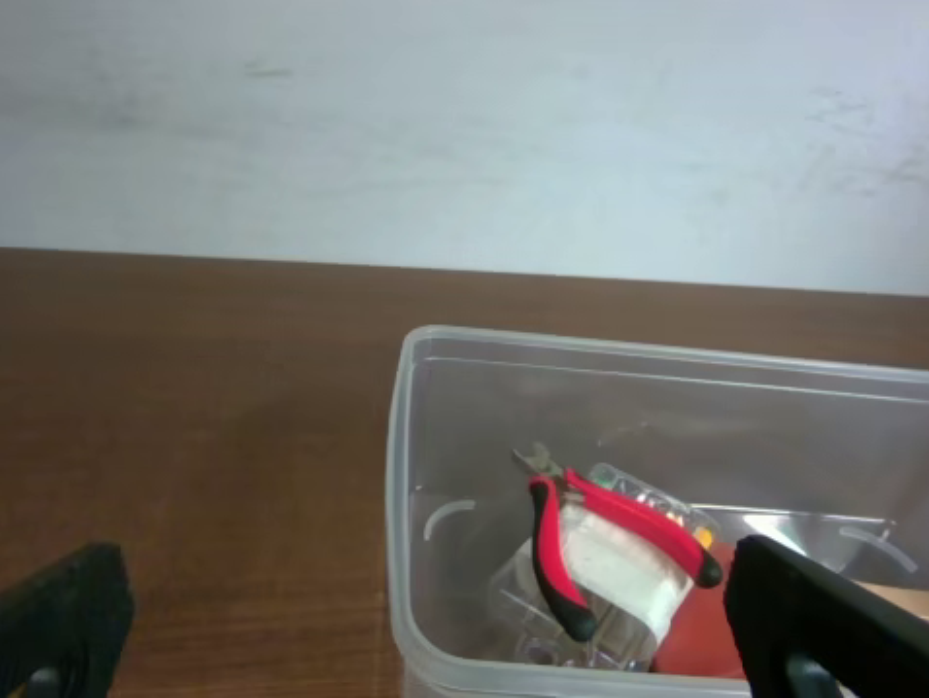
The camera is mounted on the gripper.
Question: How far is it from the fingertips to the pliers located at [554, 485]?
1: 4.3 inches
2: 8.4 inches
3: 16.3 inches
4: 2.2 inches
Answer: 2

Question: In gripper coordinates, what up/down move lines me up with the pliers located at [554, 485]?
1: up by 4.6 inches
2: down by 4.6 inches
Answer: 2

